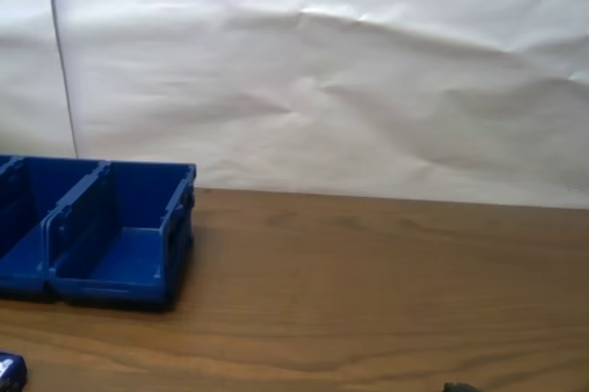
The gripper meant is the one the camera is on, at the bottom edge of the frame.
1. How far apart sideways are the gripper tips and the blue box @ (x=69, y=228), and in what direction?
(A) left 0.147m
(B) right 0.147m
A
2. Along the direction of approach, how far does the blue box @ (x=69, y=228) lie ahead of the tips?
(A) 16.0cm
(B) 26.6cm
B
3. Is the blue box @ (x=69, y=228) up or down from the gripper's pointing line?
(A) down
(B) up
A
